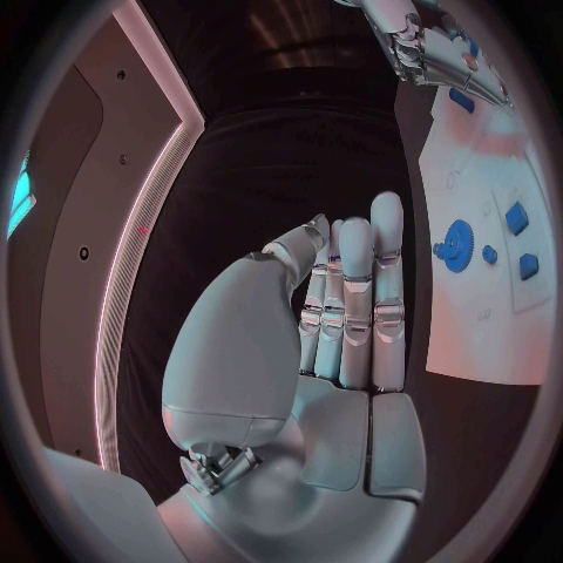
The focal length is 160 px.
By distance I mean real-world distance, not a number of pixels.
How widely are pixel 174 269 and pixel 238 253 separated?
1.628 ft

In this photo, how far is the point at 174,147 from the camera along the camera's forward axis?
3.662 ft

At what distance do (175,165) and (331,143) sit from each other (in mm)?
1408

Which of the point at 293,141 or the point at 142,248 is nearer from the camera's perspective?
the point at 293,141

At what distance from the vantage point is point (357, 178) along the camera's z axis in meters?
0.67

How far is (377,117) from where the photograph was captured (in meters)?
0.70

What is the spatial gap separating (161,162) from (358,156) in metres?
1.61

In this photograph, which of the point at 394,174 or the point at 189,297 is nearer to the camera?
the point at 394,174

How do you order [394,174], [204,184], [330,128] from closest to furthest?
[394,174], [330,128], [204,184]

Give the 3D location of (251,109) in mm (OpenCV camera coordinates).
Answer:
(-280, -1219, 1083)

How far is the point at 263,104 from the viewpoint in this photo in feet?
3.42

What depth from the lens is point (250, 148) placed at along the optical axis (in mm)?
932

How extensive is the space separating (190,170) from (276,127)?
78.3 cm

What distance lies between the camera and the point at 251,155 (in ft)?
2.98

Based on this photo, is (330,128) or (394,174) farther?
(330,128)

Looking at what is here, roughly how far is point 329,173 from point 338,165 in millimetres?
65

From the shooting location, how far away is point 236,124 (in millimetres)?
1079

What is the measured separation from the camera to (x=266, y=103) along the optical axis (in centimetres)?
102.8

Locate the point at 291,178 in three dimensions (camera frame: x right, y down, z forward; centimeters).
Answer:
(4.4, -43.0, 77.1)

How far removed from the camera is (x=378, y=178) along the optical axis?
632mm

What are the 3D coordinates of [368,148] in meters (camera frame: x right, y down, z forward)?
(0.470, -0.581, 0.679)

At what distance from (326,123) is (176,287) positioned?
1.24m

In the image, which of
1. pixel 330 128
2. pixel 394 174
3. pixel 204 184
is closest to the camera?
pixel 394 174
